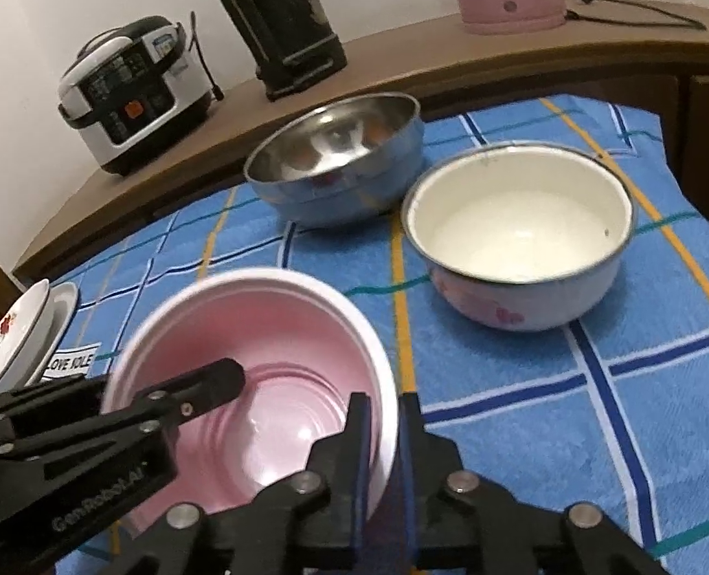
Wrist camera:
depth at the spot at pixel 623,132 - 282 millimeters
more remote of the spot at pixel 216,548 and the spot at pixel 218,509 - the spot at pixel 218,509
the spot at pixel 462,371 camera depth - 167 millimeters
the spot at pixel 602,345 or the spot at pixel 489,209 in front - the spot at pixel 602,345
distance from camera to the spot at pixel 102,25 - 584 millimeters
